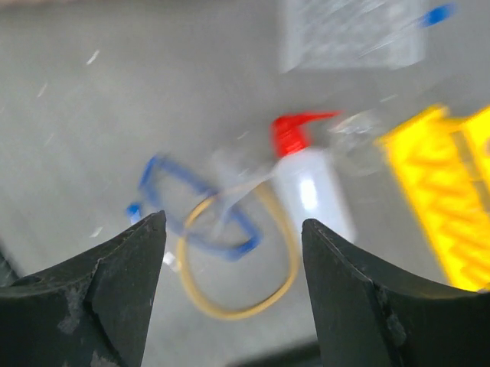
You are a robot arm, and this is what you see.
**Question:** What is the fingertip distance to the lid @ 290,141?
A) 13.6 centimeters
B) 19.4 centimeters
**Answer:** B) 19.4 centimeters

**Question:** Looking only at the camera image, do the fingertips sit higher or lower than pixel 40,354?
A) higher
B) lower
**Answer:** A) higher

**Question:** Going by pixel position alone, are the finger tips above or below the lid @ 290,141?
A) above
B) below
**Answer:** B) below

